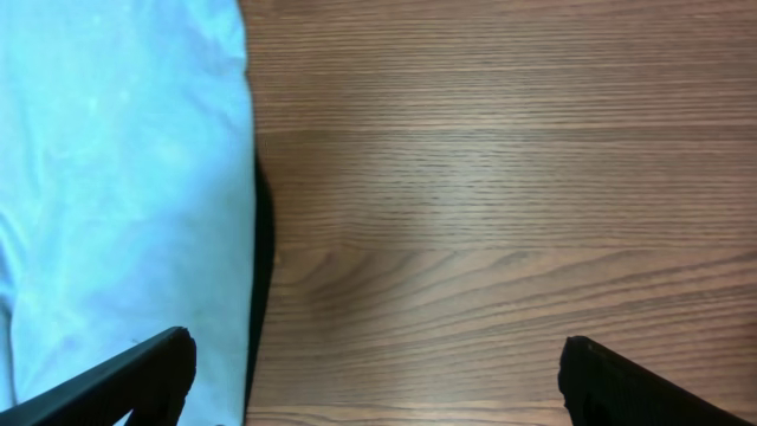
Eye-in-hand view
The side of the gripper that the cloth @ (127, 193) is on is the left.
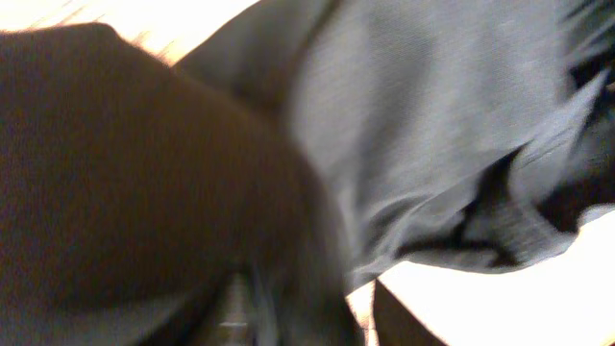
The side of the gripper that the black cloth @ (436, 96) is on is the right.
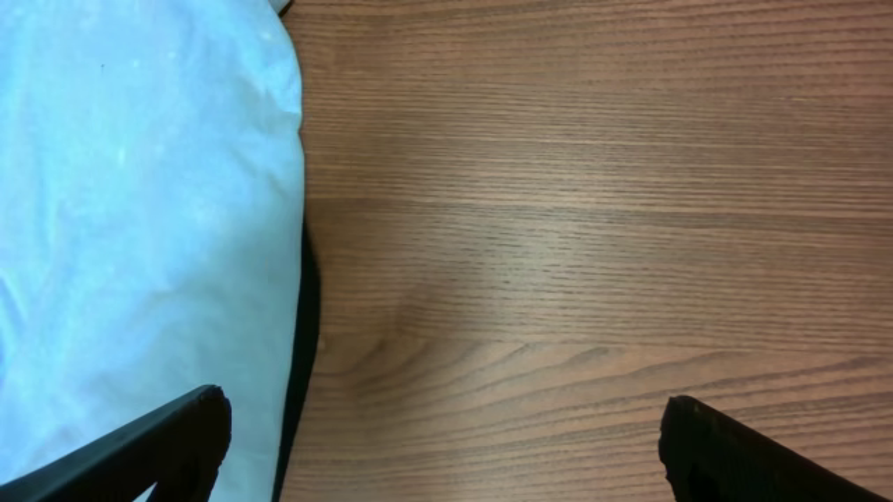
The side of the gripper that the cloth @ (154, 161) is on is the left.
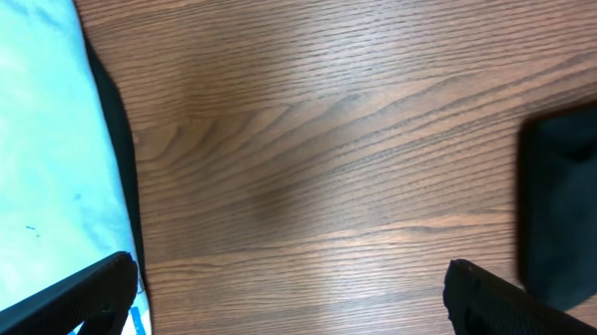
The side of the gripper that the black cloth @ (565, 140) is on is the right.
